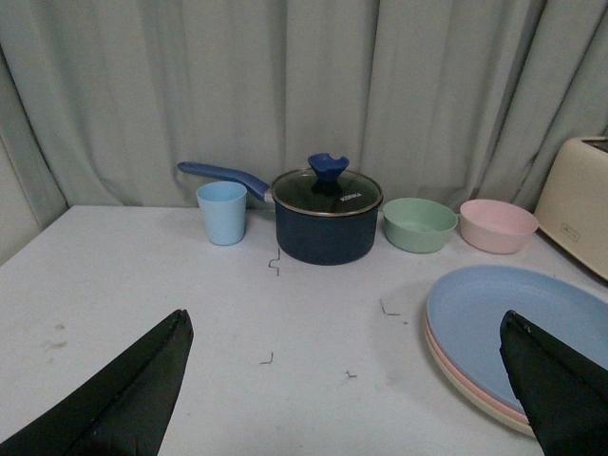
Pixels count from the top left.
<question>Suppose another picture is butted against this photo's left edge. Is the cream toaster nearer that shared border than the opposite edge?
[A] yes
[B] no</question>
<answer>[B] no</answer>
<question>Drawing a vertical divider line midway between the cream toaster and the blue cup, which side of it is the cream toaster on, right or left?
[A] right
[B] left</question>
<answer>[A] right</answer>
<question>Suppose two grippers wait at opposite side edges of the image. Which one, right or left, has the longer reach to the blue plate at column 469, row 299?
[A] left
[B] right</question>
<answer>[A] left</answer>
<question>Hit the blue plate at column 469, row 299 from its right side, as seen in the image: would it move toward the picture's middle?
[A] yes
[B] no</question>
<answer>[A] yes</answer>
